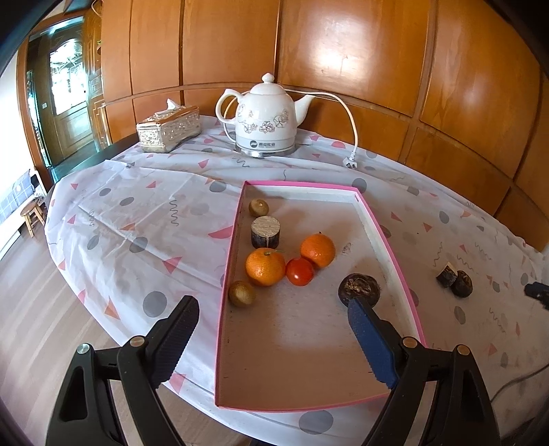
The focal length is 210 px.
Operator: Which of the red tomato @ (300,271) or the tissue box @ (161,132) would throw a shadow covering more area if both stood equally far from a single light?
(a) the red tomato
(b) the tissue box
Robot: b
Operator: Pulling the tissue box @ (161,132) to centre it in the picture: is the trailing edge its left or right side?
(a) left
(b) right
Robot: a
